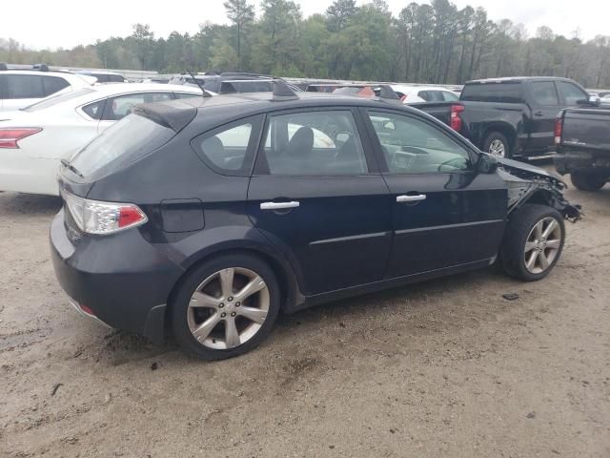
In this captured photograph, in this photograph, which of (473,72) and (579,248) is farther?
(473,72)

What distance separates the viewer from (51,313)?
3803mm

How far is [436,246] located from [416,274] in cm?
26

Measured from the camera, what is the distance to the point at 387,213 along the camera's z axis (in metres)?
3.57

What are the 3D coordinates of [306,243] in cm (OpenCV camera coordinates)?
(1, 10, 329)

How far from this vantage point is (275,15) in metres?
61.3

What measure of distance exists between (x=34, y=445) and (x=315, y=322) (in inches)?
75.5

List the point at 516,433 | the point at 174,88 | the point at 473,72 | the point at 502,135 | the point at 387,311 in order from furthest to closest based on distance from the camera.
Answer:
the point at 473,72 → the point at 502,135 → the point at 174,88 → the point at 387,311 → the point at 516,433

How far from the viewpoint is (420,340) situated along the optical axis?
3.52 meters

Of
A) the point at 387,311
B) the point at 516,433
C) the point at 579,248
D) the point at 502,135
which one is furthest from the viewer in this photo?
the point at 502,135

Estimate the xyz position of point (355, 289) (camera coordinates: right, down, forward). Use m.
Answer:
(0.36, 0.43, 3.64)

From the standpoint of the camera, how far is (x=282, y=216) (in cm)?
317

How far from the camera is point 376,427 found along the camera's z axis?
8.68 ft

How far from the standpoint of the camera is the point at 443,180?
386 centimetres

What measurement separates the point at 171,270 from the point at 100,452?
3.15 feet

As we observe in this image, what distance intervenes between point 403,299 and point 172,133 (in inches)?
89.0

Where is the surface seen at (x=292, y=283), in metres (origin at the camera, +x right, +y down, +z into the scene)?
(-0.08, 0.36, 3.33)

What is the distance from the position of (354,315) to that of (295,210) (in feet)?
3.60

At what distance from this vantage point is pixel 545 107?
9.86 metres

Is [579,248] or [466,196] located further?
[579,248]

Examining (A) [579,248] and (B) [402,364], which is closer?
(B) [402,364]

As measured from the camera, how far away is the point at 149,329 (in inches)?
116

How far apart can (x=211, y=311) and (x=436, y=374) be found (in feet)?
4.67
